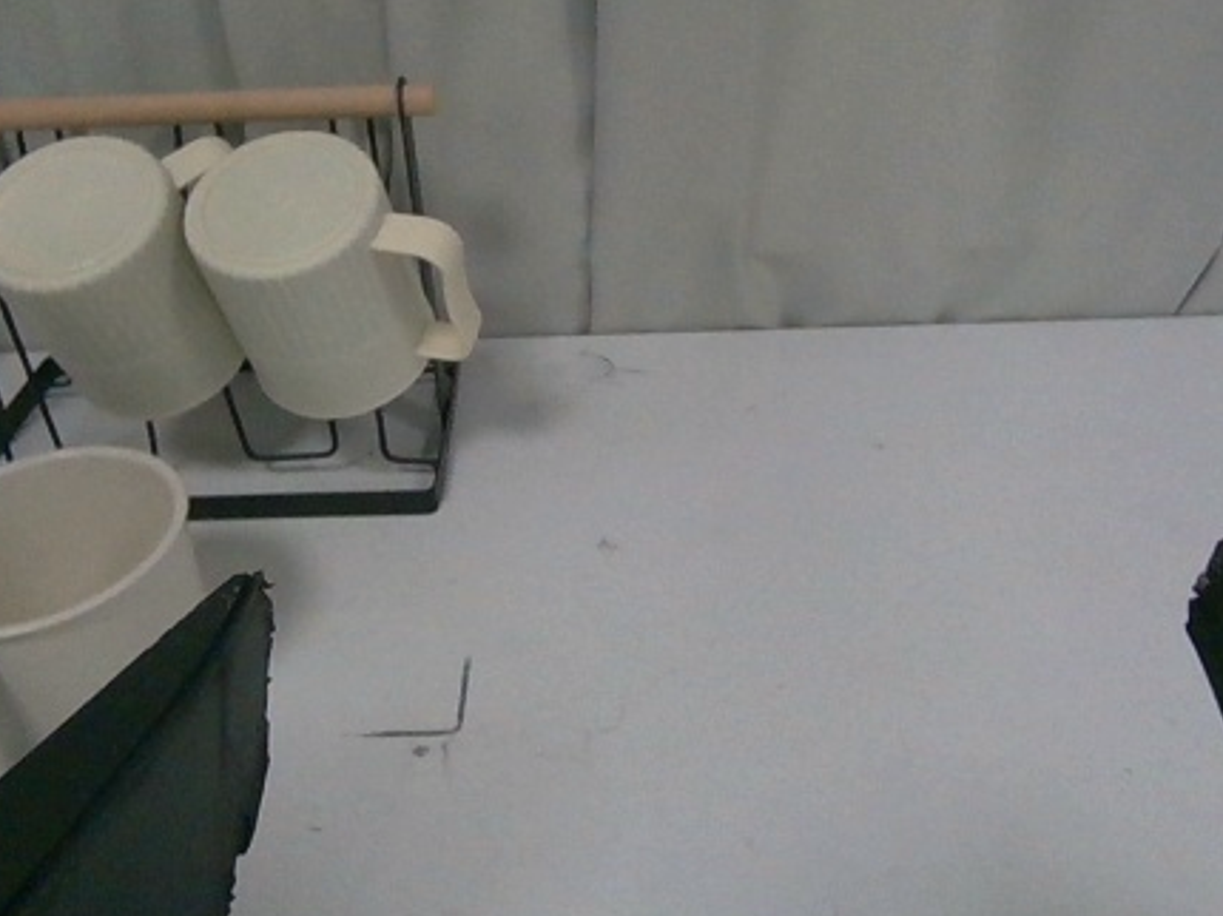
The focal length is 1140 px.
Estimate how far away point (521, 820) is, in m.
0.376
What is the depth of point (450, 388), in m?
0.588
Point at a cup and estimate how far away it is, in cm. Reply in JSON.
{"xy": [78, 226], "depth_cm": 41.7}
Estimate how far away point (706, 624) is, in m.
0.452
